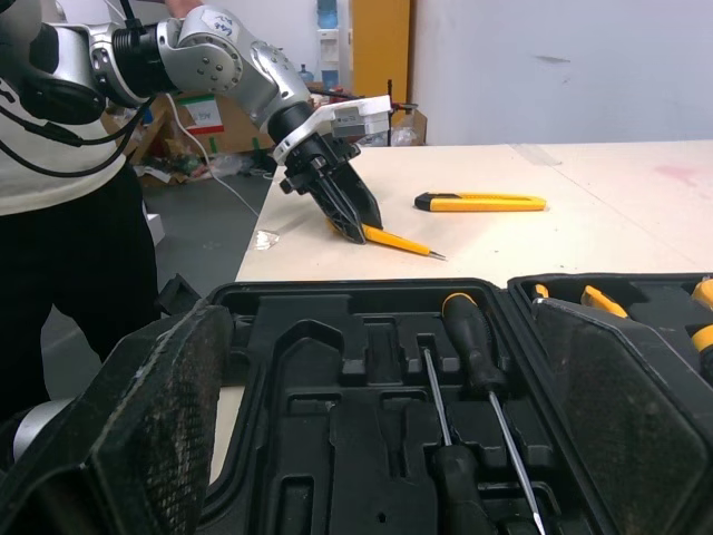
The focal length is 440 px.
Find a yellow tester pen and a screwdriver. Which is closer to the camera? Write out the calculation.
Yellow tester pen: at (427, 201), depth ≈ 48.1 cm
Screwdriver: at (464, 320), depth ≈ 26.4 cm
Comparison: 26.4 < 48.1
Closer to the camera: screwdriver
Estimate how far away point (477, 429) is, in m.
0.204
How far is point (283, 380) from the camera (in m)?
0.243
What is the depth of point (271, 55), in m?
0.379
